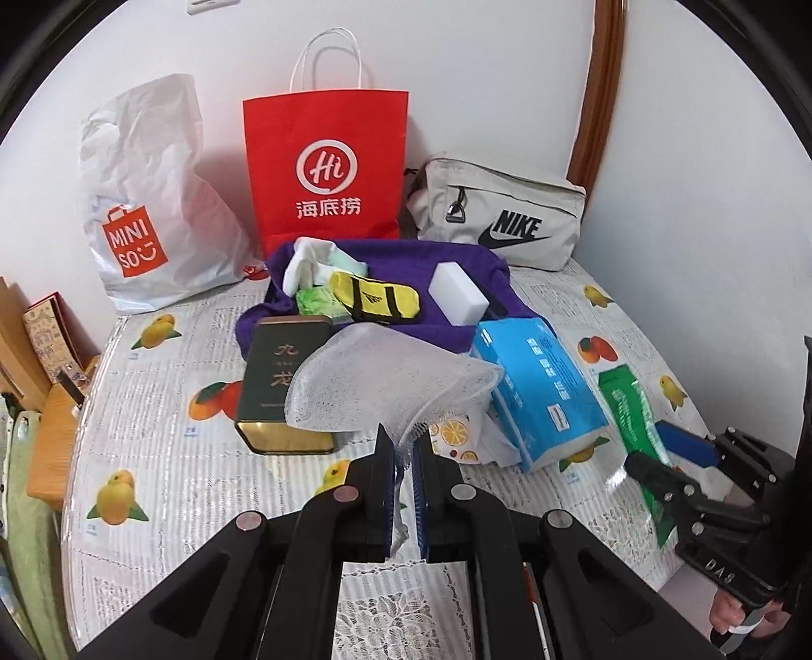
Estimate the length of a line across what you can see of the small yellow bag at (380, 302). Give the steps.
Physical size ≈ 10.5 cm
Edges: (332, 292), (419, 311)
Size in the image = √((419 - 332)² + (311 - 292)²) = 89 px
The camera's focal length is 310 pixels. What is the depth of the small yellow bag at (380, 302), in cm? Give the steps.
Distance from the camera = focal length × physical size / size in the image = 310 × 10.5 / 89 = 36.6 cm
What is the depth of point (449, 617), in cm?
17.5
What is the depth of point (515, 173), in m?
0.453
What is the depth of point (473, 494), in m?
0.077
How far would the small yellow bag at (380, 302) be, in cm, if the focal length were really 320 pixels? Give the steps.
Distance from the camera = focal length × physical size / size in the image = 320 × 10.5 / 89 = 37.8 cm
